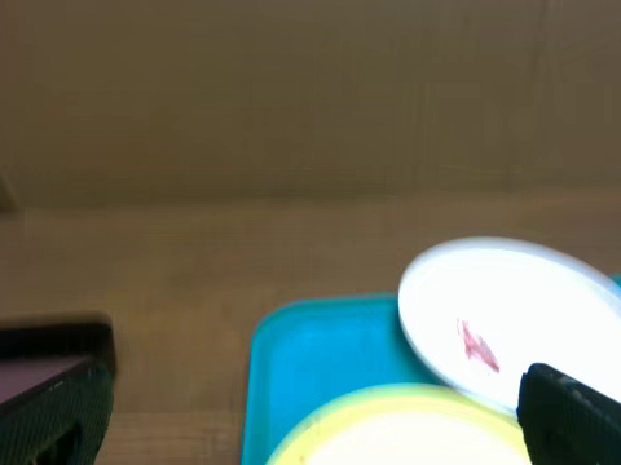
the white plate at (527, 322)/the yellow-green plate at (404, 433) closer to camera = The yellow-green plate.
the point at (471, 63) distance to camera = 0.530 meters.
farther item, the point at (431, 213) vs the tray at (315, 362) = The point at (431, 213).
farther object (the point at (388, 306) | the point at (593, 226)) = The point at (593, 226).
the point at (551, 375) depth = 0.084 meters.
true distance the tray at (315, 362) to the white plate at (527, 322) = 0.178 meters.
